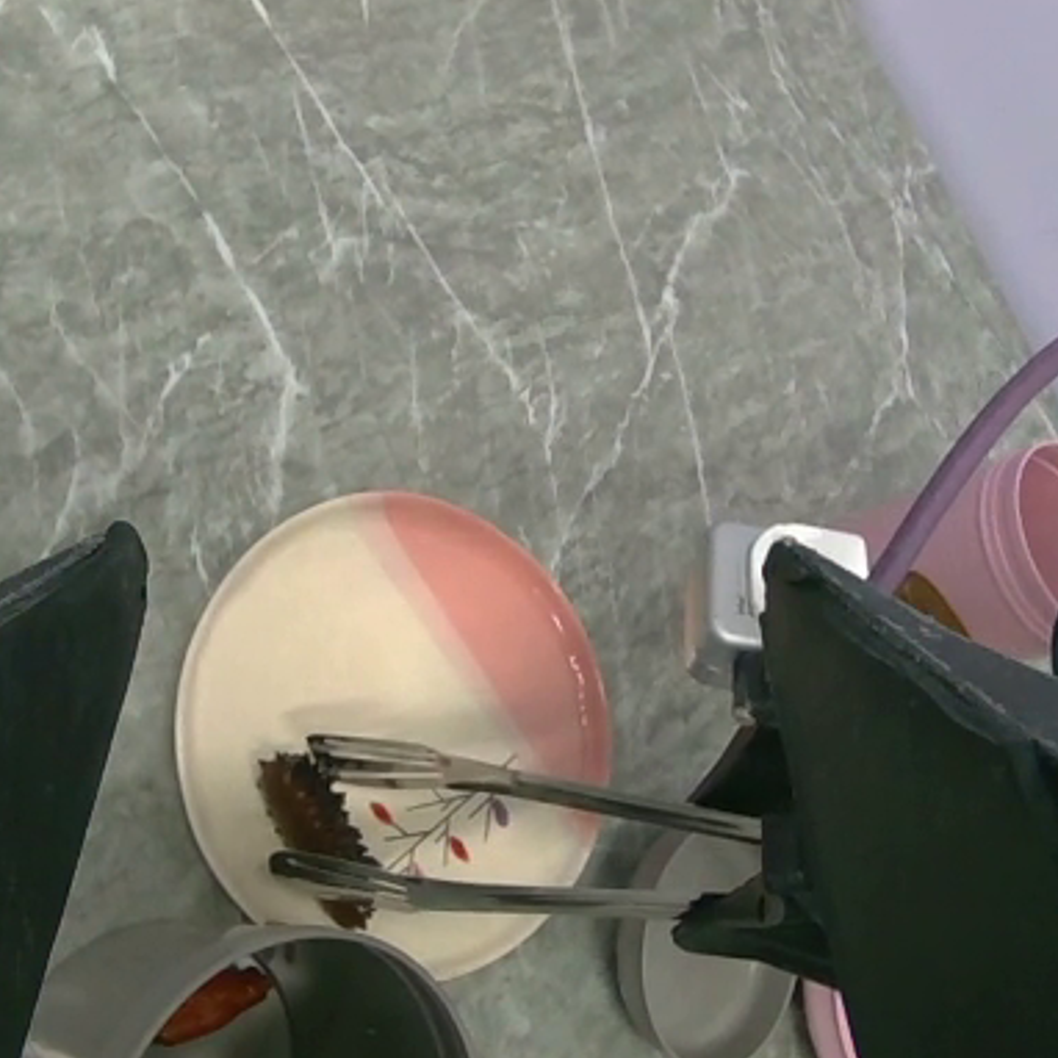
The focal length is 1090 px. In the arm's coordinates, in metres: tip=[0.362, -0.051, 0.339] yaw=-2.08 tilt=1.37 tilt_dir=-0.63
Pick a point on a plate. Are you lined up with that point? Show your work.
Plate: at (389, 613)
Where the gripper would land if it went straight down: (59, 812)
Offset right in the image ~ 0.126 m
Offset up in the image ~ 0.096 m
Image right, in the arm's axes = (cos(yaw), sin(yaw)) = (cos(-2.08), sin(-2.08)) = (-0.487, -0.873)
Image up, in the arm's axes = (-sin(yaw), cos(yaw)) = (0.873, -0.487)
Move = offset right * image right + offset up * image up = 0.126 * (-0.487, -0.873) + 0.096 * (0.873, -0.487) = (0.022, -0.157) m
Goal = tip + move = (0.362, -0.051) + (0.022, -0.157) = (0.384, -0.208) m
Length of the move = sqrt(0.022**2 + (-0.157)**2) = 0.159 m
Lined up (within 0.02 m)? 0.159 >= 0.02, so no
